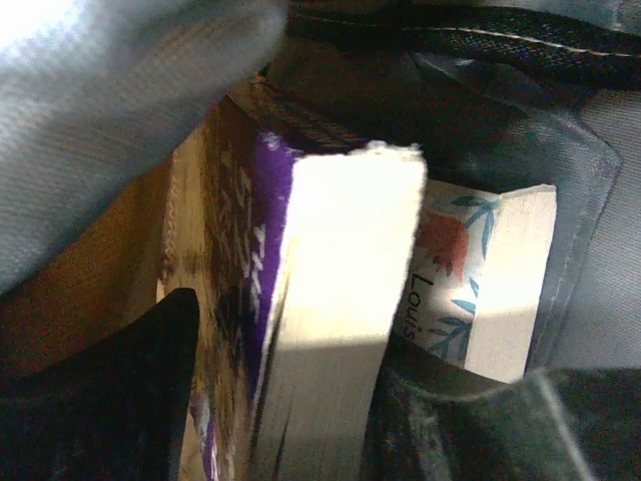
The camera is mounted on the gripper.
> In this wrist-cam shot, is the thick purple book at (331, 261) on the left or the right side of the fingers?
right
